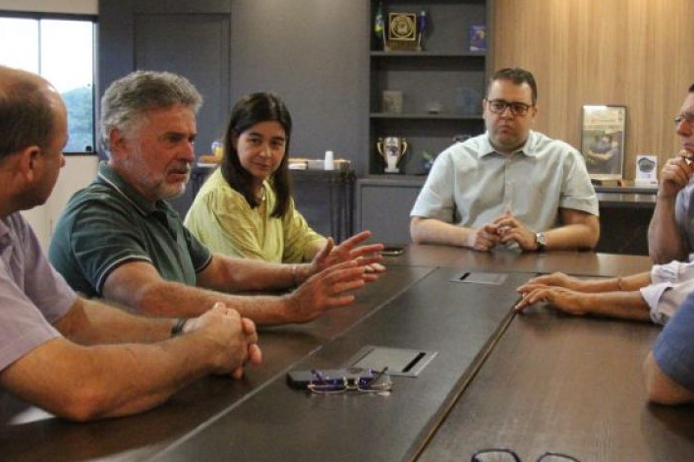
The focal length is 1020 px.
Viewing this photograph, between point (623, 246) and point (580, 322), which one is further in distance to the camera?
point (623, 246)

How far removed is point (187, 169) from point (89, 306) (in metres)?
0.59

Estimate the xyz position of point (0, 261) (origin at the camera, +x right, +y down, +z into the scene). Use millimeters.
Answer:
(-549, 49, 1645)

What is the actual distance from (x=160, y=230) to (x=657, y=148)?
5515 millimetres

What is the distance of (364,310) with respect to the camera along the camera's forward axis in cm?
256

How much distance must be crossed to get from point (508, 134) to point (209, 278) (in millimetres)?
1684

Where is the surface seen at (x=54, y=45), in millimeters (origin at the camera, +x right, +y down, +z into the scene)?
(-2414, -1530, 8578)

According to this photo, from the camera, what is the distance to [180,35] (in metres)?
8.33

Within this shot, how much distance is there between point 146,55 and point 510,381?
7021 millimetres

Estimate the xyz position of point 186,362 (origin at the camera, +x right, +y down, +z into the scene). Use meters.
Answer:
(-0.27, 0.22, 1.73)

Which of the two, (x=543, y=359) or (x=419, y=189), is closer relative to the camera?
(x=543, y=359)

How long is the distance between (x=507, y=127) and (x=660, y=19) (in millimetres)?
3746

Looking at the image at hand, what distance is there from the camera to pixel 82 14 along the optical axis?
8.51m

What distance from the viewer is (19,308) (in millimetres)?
1577

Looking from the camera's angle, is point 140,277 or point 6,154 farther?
point 140,277

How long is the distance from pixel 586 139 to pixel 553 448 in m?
6.33

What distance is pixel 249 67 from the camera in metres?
8.16

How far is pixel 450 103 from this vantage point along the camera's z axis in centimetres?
784

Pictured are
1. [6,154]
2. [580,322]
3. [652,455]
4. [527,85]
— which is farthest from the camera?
[527,85]

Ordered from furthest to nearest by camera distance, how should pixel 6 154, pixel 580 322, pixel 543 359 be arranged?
pixel 580 322 > pixel 543 359 > pixel 6 154

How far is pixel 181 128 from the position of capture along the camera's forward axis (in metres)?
2.69

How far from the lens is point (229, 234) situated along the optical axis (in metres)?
3.38

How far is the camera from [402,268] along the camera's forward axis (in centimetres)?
338
